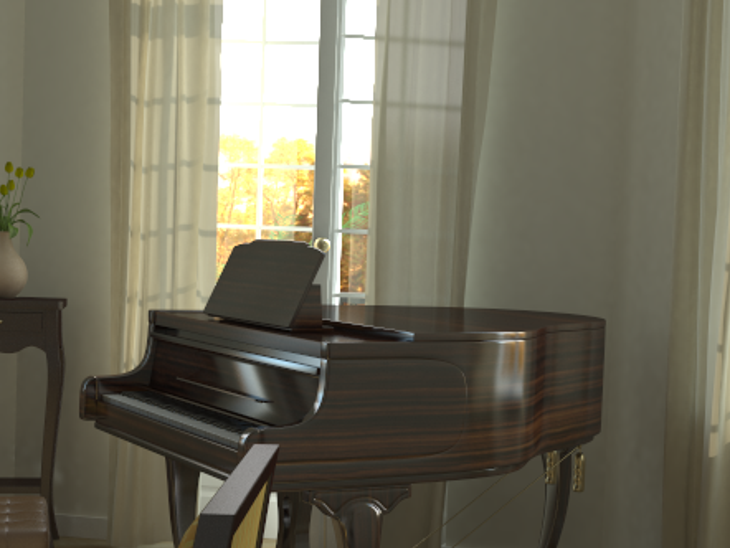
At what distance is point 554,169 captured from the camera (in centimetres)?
630

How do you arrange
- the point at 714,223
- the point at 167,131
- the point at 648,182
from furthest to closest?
the point at 167,131
the point at 648,182
the point at 714,223

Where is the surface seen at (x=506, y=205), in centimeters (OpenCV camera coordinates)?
(62, -30, 637)

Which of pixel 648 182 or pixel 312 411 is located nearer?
pixel 312 411

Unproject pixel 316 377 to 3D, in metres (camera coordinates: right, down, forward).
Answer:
(-0.14, 0.30, 4.35)

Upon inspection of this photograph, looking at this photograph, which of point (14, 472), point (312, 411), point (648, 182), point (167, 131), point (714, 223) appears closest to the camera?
point (312, 411)

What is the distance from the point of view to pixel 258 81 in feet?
23.1

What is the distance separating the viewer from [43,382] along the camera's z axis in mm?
7033

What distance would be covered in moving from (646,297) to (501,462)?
1.71 metres

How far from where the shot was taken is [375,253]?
20.6 ft

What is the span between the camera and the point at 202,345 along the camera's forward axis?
5.07 m

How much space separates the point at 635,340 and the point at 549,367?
1169 millimetres

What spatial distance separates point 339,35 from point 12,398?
2.30 meters

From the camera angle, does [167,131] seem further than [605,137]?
Yes

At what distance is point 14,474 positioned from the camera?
709 centimetres

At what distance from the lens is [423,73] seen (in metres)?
6.30

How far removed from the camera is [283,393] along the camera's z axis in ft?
14.8

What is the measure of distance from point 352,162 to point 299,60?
2.11ft

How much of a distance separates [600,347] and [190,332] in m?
1.50

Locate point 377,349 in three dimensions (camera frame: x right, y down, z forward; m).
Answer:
(0.04, 0.22, 4.31)

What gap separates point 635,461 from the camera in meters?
6.07

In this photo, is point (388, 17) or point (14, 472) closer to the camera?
point (388, 17)

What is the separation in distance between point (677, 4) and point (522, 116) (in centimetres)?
84
